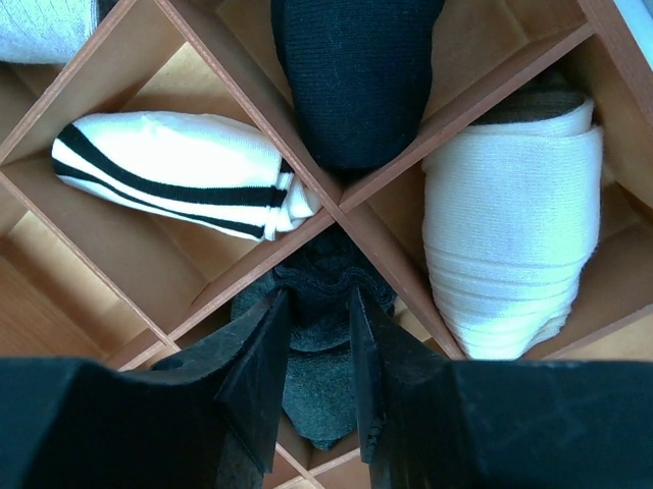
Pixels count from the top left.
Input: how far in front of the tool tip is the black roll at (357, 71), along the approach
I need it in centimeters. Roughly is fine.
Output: ~3 cm
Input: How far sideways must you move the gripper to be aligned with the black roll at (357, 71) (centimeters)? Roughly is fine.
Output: right 1 cm
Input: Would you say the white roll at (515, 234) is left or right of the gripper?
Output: right
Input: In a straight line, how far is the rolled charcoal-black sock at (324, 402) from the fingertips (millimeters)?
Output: ~46 mm
